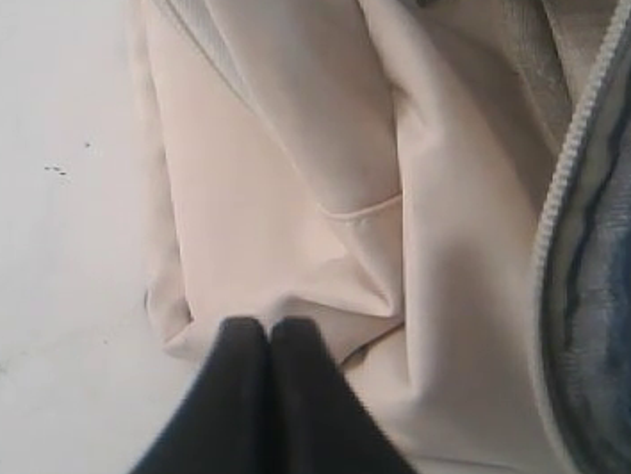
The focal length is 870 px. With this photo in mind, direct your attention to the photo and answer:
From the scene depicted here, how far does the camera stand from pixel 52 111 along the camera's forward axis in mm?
338

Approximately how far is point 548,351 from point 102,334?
0.167 m

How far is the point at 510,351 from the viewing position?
0.200 meters

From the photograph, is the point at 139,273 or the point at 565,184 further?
the point at 139,273

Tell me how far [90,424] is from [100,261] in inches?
2.31

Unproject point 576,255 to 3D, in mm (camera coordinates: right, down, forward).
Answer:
(39, 3, 137)

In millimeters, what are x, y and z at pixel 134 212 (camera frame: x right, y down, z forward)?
(-63, -8, 304)

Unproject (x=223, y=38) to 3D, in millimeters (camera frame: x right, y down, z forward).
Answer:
(-19, -42, 180)

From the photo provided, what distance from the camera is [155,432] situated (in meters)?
0.252

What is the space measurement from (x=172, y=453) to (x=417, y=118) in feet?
0.388

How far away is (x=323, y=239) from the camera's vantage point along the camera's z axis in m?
0.236

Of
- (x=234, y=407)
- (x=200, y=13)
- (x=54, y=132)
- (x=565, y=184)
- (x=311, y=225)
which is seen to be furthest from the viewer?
(x=54, y=132)

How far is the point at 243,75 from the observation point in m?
0.183

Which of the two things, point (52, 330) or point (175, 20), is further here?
point (52, 330)

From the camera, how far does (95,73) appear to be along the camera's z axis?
0.352 meters

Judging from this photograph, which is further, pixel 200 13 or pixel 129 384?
pixel 129 384

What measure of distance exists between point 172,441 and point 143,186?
0.233 meters

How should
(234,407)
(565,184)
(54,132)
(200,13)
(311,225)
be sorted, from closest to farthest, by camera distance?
(234,407), (565,184), (200,13), (311,225), (54,132)

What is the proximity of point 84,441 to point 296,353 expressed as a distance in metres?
0.164

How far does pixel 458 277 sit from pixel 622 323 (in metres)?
0.056

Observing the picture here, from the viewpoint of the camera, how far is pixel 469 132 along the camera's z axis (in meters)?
0.187

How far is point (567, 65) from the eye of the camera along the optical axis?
0.211 m

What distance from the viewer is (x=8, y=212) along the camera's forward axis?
0.996 ft
